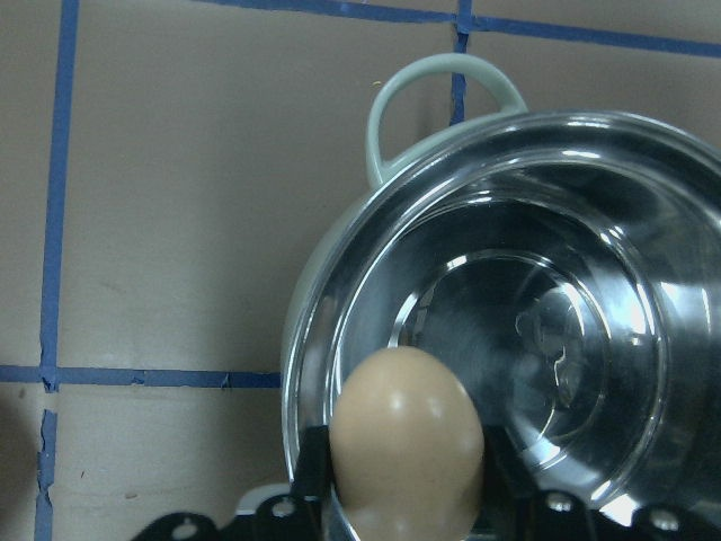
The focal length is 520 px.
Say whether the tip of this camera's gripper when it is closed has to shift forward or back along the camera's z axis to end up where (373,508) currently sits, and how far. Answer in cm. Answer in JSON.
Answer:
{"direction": "back", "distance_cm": 2.6}

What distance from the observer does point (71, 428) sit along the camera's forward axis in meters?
0.314

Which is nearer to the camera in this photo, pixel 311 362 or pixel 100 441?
pixel 311 362

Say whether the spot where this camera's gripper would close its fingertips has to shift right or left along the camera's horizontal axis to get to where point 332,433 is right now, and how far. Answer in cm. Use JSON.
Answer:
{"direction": "left", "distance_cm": 2.1}

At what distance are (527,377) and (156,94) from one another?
10.95 inches

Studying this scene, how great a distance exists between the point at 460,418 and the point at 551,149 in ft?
0.426

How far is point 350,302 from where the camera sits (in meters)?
0.207

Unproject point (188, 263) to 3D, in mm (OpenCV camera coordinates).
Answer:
(-109, -4, 320)

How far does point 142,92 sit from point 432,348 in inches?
9.11

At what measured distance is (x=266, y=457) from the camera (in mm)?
326

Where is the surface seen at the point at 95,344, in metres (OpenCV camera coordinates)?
(-0.164, 0.045, 0.315)

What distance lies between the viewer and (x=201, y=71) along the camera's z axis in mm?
320

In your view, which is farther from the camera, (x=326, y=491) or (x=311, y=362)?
(x=311, y=362)

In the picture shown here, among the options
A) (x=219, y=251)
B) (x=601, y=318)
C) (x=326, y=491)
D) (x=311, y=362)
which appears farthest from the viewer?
(x=219, y=251)

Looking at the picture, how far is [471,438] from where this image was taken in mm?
141

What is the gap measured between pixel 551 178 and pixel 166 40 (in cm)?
24.2

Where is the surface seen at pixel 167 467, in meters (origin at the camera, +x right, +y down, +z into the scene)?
(-0.122, 0.122, 0.320)

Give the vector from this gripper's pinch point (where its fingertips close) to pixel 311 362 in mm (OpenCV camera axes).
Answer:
(-33, -23, 40)

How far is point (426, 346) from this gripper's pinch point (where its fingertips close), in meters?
0.134

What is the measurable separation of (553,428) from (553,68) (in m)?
0.229

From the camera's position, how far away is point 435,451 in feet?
0.441

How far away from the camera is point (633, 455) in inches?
11.15

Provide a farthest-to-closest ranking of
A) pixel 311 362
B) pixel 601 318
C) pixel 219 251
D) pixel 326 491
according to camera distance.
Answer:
pixel 219 251 > pixel 601 318 > pixel 311 362 > pixel 326 491

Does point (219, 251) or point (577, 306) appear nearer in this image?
point (577, 306)

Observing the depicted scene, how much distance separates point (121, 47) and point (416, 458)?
0.997 feet

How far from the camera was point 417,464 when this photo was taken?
5.24 inches

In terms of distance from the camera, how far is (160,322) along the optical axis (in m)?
0.319
